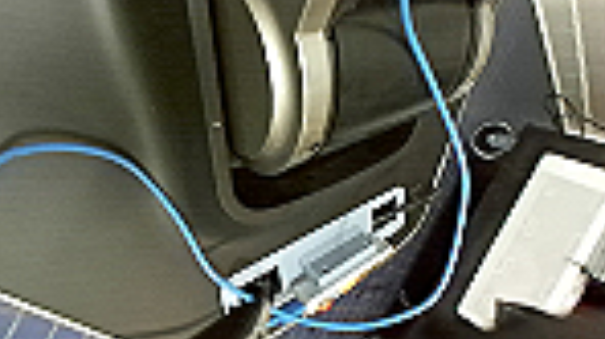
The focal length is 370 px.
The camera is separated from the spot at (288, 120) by 17.5 centimeters.
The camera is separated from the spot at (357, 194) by 34.1 centimeters.
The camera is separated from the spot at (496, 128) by 114.0 centimeters.
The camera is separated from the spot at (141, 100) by 20.5 centimeters.
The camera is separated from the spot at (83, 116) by 19.2 centimeters.
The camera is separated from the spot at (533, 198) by 98.1 centimeters.
